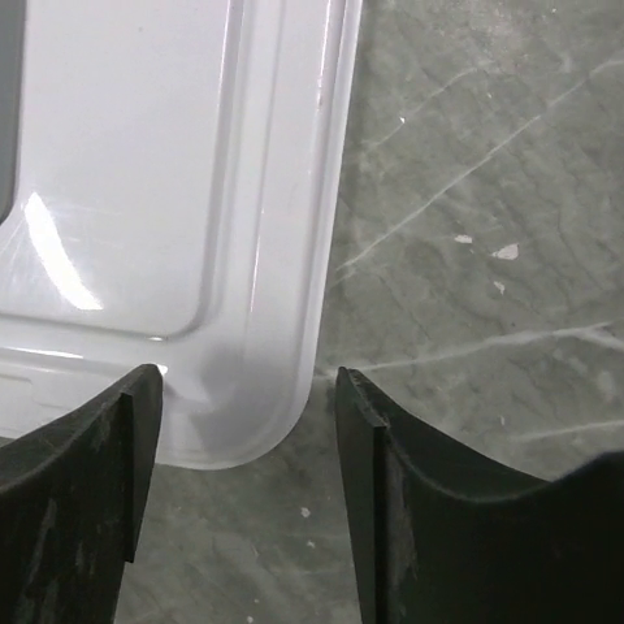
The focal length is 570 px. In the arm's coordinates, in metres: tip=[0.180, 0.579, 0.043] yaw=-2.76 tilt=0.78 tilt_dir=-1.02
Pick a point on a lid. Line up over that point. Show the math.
Lid: pixel (24, 178)
Going straight down, the gripper lands at: (259, 368)
Offset right in the image ≈ -0.067 m
Offset up in the image ≈ 0.055 m
Image right, in the arm's axes = (cos(yaw), sin(yaw)) = (cos(-2.76), sin(-2.76)) = (-0.928, -0.372)
Image up, in the arm's axes = (-sin(yaw), cos(yaw)) = (0.372, -0.928)
Move = offset right × image right + offset up × image up = -0.067 × (-0.928, -0.372) + 0.055 × (0.372, -0.928) = (0.083, -0.026) m
Target = tip + move = (0.180, 0.579) + (0.083, -0.026) = (0.263, 0.553) m
Distance to move = √(0.083² + (-0.026)²) = 0.087 m
Lined up already (within 0.02 m)? 0.087 ≥ 0.02, so no
